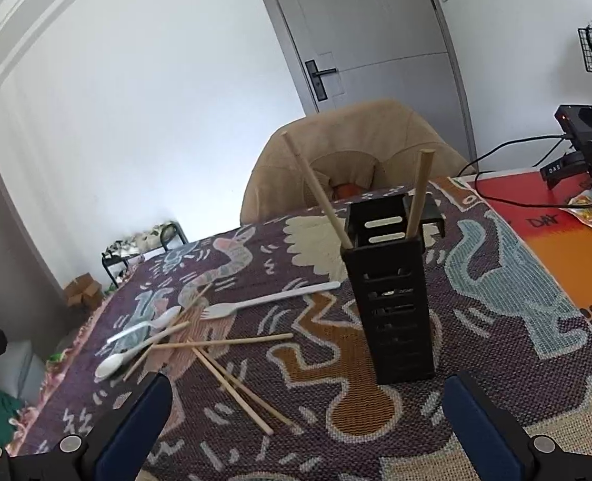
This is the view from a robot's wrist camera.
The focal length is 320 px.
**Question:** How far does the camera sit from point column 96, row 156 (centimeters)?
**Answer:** 190.6

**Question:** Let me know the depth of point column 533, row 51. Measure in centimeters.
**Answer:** 70.1

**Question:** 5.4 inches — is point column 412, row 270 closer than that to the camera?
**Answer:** no

